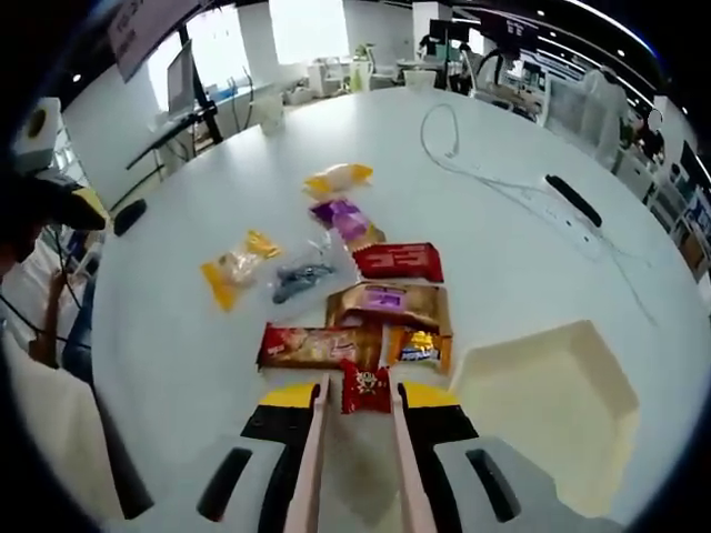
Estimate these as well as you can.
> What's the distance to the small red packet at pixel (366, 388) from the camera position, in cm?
12.5 cm
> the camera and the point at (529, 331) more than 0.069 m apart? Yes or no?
yes
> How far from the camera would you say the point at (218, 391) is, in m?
0.137 m
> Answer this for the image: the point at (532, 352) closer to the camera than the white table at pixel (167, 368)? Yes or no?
yes
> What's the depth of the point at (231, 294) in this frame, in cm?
18.2 cm
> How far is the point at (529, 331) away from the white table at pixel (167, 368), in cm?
30.6 cm
